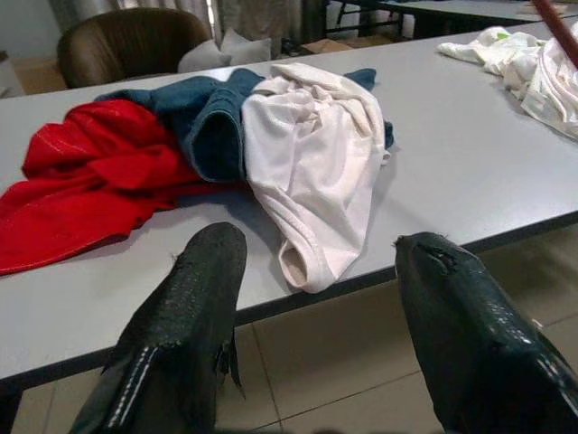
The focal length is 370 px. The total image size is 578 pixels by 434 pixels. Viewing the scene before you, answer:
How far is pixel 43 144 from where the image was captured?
0.354 m

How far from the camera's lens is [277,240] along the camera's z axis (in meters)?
0.291

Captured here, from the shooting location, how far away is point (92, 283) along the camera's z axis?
0.266 m

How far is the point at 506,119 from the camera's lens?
472 millimetres

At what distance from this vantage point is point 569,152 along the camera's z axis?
15.57 inches

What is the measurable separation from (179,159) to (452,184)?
0.846ft

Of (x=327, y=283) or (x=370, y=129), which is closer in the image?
(x=327, y=283)

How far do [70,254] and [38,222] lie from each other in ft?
0.158

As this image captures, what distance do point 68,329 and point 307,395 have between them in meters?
0.755

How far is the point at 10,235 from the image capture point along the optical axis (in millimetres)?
293

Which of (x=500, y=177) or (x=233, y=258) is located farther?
(x=500, y=177)

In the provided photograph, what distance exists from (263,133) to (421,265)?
0.251 meters

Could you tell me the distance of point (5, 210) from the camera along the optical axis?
1.066 feet

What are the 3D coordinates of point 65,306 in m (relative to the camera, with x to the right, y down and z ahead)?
(-0.154, 0.058, 0.250)

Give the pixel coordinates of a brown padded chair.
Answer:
[127,41]

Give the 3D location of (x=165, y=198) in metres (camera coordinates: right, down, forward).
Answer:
(-0.114, -0.021, 0.335)

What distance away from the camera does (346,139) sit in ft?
1.121

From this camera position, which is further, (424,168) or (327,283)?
(424,168)
